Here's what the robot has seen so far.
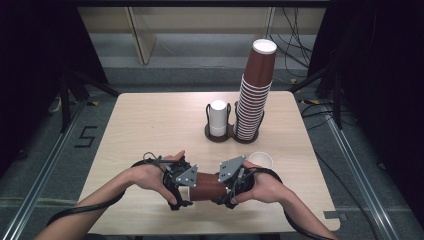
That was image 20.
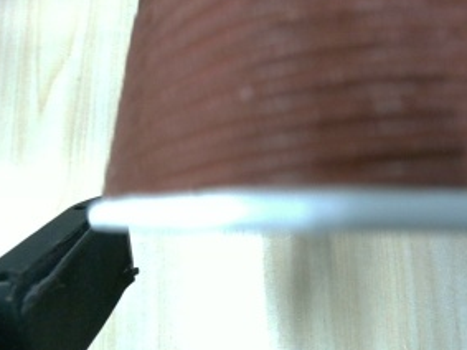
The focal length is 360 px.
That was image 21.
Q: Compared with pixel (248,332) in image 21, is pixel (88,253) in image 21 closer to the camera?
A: Yes
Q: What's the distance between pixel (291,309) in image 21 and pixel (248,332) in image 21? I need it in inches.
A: 0.8 inches
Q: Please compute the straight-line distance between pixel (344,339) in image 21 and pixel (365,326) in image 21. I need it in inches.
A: 0.4 inches
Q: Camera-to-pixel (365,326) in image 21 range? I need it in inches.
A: 5.6 inches
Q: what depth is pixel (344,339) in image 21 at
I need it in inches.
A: 5.6 inches
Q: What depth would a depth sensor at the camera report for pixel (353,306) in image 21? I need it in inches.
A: 5.7 inches
